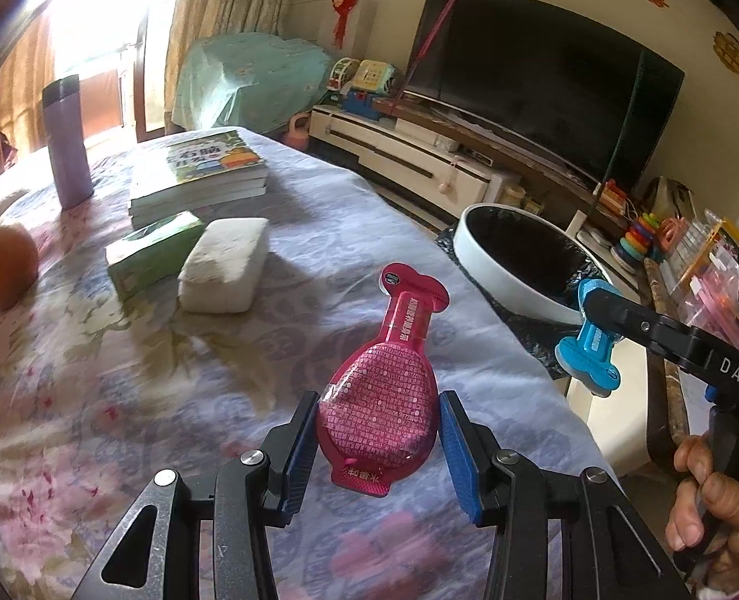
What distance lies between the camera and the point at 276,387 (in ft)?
0.547

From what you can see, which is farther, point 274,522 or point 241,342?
point 241,342

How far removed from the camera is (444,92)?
1206 millimetres

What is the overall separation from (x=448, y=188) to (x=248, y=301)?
1172mm

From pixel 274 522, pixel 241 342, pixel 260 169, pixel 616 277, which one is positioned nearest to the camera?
pixel 274 522

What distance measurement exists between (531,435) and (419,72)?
1593mm

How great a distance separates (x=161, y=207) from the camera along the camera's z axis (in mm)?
265

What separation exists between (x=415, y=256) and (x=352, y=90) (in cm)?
159.5

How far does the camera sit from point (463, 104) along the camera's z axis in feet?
3.865

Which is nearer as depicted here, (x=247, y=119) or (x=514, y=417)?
(x=514, y=417)

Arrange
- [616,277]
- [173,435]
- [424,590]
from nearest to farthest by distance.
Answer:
1. [424,590]
2. [173,435]
3. [616,277]

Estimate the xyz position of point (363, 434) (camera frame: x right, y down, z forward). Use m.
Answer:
(-0.002, 0.044, 0.098)

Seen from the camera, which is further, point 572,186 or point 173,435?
point 572,186

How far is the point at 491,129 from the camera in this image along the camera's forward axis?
45.42 inches

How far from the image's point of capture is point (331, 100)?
61.58 inches

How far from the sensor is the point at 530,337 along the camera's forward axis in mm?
237

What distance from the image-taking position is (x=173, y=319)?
7.18 inches

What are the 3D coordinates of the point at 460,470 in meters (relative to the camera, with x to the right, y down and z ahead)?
(0.025, 0.047, 0.077)

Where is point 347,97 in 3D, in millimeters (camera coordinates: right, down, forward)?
(-124, -1074, 1449)

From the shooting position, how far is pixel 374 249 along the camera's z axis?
266 mm

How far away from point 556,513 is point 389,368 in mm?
74

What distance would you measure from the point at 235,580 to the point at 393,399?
0.078 meters

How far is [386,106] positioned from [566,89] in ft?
2.581
